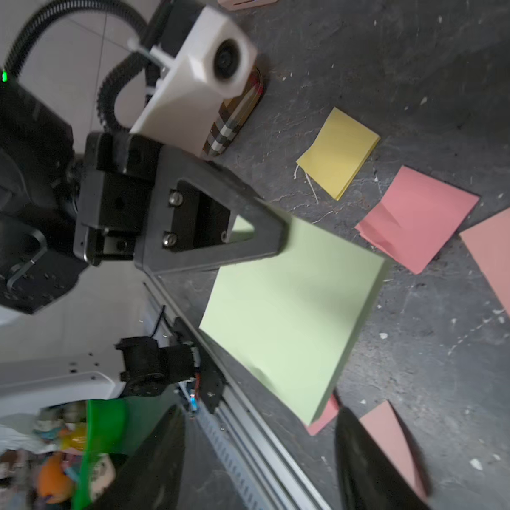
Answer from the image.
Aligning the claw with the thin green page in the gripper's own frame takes 1.3cm to the right and 0.4cm up.
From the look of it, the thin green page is 14.1cm from the camera.
